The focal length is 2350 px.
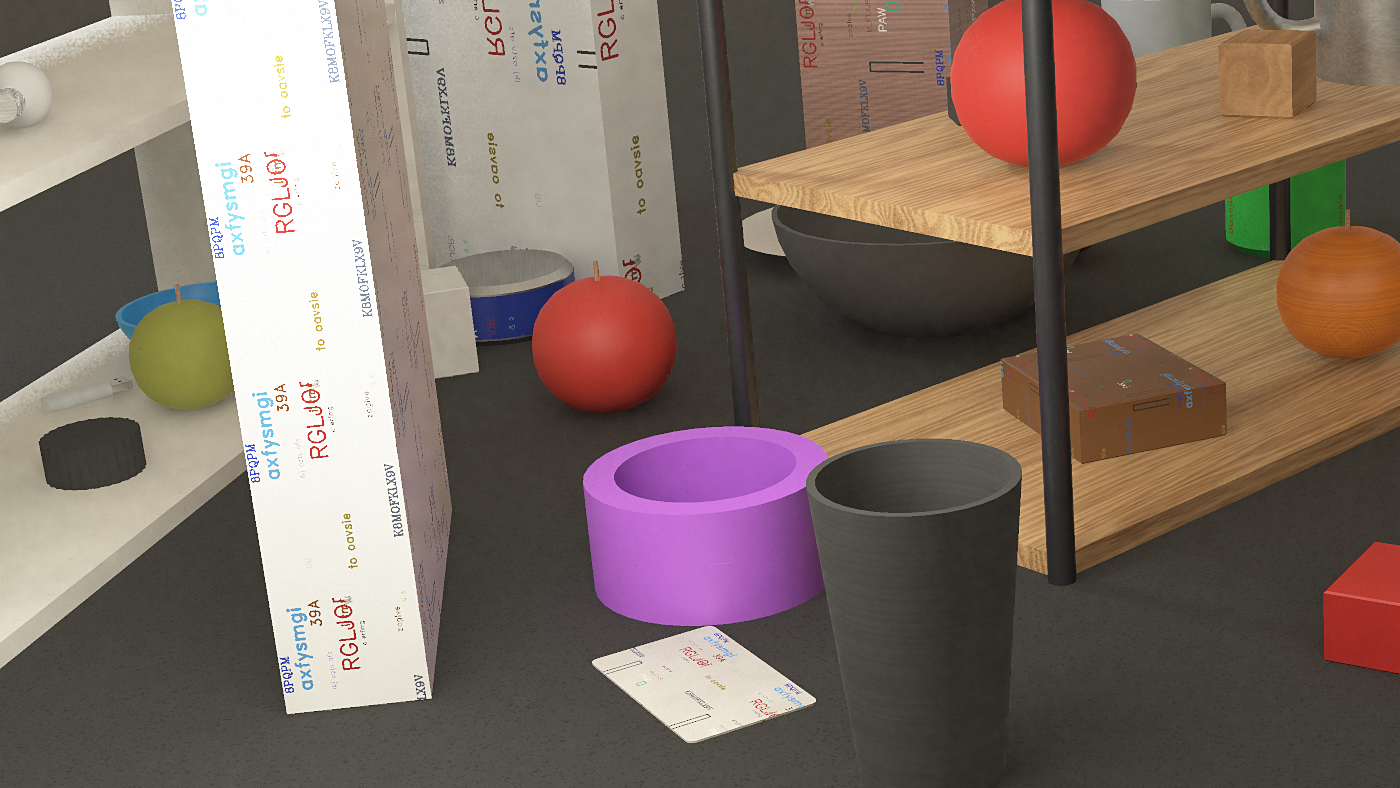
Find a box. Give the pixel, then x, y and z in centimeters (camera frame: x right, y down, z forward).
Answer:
[1123, 397], at (18.8, 0.2, 104.3)

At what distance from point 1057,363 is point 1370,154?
2.403 feet

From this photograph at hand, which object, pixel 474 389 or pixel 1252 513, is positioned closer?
pixel 1252 513

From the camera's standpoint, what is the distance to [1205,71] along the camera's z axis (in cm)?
116.2

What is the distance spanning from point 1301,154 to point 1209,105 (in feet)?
0.34

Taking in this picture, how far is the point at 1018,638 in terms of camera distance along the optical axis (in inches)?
35.47

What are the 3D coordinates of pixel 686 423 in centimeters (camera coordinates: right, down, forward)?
(-0.7, 1.5, 117.3)

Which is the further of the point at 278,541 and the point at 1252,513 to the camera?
the point at 1252,513

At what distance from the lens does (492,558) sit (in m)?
1.03

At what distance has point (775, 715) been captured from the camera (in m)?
0.86

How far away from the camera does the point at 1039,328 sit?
2.993 feet

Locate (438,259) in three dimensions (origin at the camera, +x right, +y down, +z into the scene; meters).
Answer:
(-0.163, -0.084, 1.459)

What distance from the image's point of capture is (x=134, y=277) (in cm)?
154.9

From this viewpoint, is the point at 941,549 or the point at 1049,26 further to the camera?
the point at 1049,26

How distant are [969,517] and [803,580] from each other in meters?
0.21

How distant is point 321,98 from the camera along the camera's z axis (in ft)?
2.69

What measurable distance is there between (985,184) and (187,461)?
427mm

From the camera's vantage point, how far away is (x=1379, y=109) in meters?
1.05
